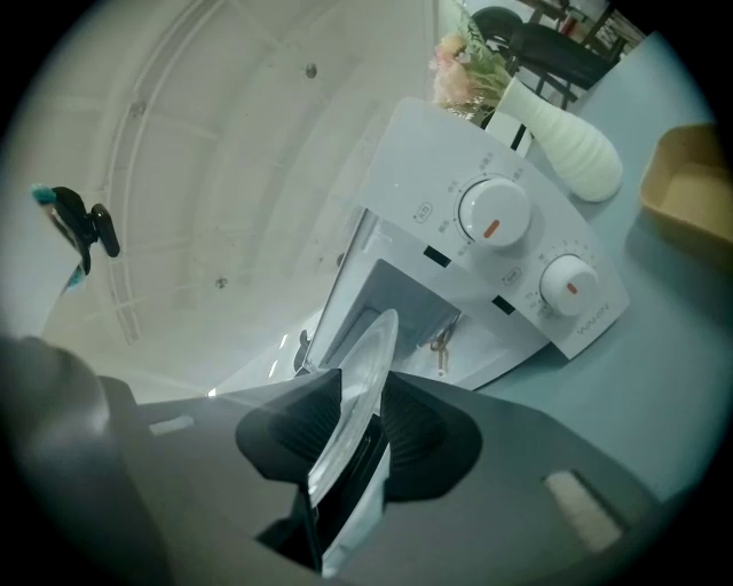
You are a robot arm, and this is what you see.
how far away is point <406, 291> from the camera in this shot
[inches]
roughly 18.1 inches

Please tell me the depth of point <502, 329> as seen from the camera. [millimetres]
roughly 142 millimetres

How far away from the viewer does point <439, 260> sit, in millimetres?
roughly 139 millimetres

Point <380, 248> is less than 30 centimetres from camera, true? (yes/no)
yes

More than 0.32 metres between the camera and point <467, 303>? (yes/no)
no

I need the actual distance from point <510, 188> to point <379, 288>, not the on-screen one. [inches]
roughly 16.8 inches

